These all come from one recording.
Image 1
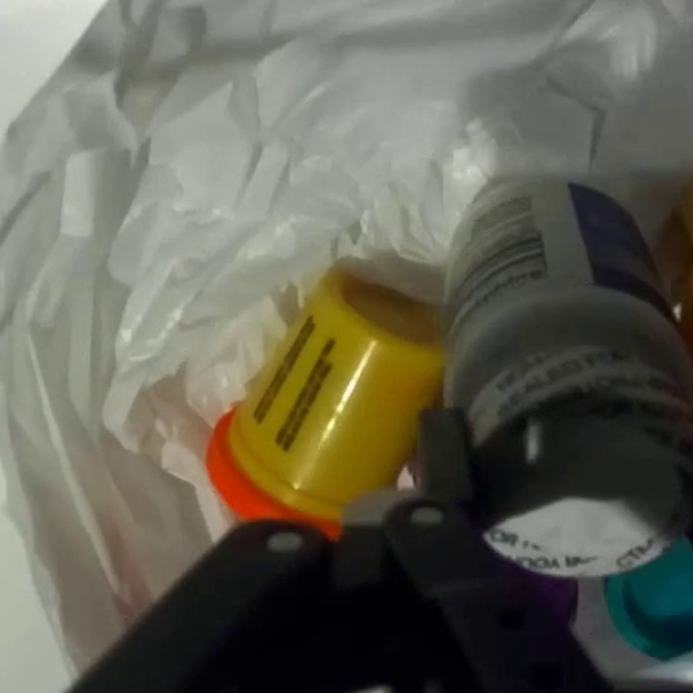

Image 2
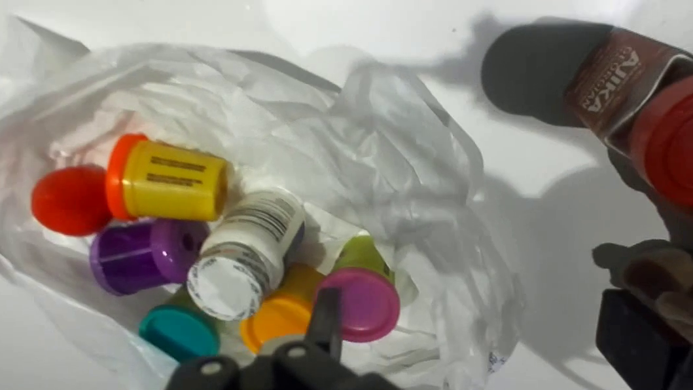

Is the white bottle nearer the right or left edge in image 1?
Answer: right
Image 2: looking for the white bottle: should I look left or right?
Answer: left
